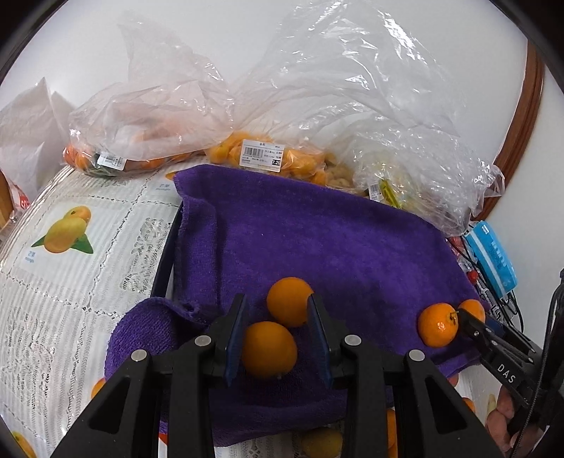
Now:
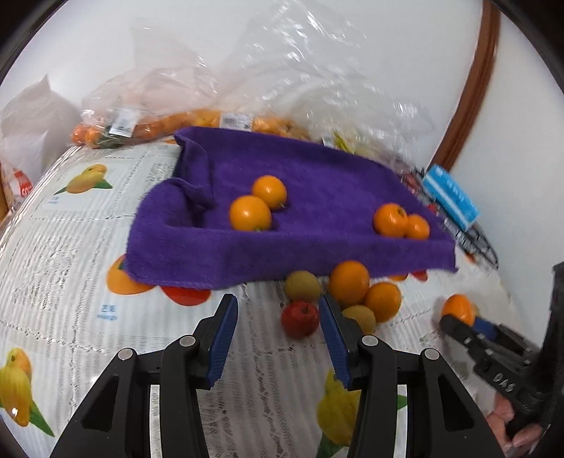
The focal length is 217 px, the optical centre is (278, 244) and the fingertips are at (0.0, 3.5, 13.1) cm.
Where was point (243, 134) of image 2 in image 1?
[268, 179]
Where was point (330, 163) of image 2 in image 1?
[375, 223]
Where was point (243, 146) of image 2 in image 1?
[268, 198]
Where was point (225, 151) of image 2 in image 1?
[243, 204]
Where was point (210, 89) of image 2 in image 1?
[225, 114]
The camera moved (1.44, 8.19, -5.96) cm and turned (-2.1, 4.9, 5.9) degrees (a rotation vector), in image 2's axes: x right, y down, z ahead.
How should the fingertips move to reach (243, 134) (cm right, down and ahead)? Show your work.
Match in image 1: (268, 179)
Lens distortion: too large to triangulate
Depth ≈ 26.7 cm
Right of the camera ≈ -4.9 cm
Down from the camera ≈ -15.2 cm
From the fingertips = (right, down, depth) - fingertips = (-4.9, -15.2, 26.7) - (0.0, 3.5, 13.1) = (-4.9, -18.7, 13.6) cm
Between the fingers? no
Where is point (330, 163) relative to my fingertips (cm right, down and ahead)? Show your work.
Match in image 1: (375, 223)
Lens distortion: too large to triangulate
Depth ≈ 32.3 cm
Right of the camera ≈ 8.2 cm
Down from the camera ≈ -12.9 cm
From the fingertips = (right, down, depth) - fingertips = (8.2, -12.9, 32.3) - (0.0, 3.5, 13.1) = (8.2, -16.4, 19.2) cm
Between the fingers? no
